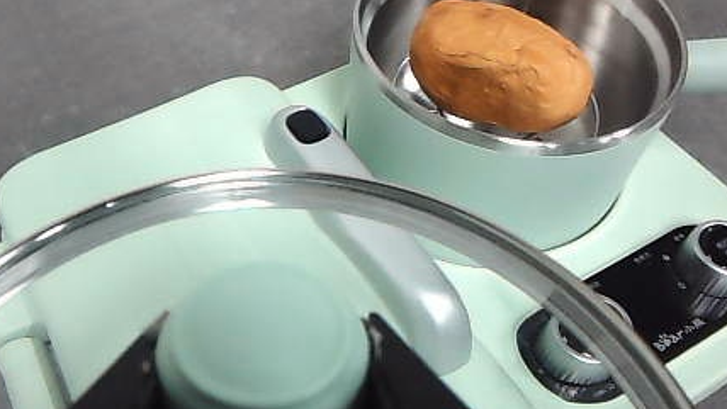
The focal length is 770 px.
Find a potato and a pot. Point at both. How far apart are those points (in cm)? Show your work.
Potato: pixel (491, 65), depth ≈ 37.5 cm
Pot: pixel (547, 185), depth ≈ 34.7 cm
Difference across the image ≈ 6.0 cm
Depth difference = 37.5 - 34.7 = 2.8 cm
Straight-line distance = √(difference across the image² + depth difference²) = √(6.0² + 2.8²) = 6.6 cm
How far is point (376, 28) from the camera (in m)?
0.406
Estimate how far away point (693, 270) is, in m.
0.374
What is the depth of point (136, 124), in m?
0.418
